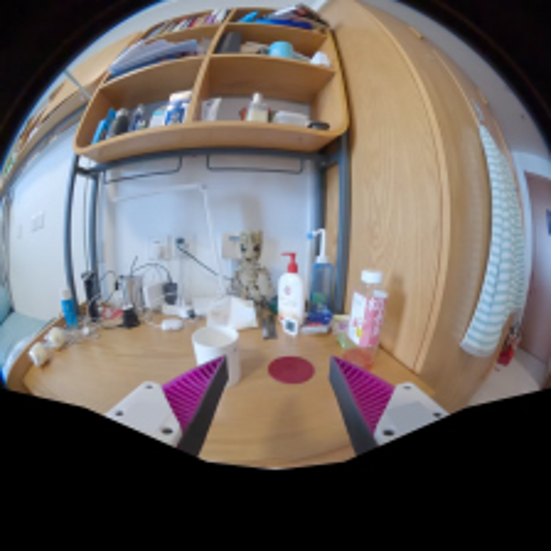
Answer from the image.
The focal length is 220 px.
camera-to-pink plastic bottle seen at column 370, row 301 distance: 0.33 m
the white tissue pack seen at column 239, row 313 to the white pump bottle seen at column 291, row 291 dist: 0.14 m
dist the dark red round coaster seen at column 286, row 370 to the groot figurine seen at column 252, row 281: 0.30 m
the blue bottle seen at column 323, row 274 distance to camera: 0.67 m
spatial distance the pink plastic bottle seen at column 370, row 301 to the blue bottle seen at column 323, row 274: 0.34 m
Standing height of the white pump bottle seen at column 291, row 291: 0.13 m
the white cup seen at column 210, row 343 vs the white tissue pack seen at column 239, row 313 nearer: the white cup
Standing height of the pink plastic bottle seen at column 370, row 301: 0.19 m
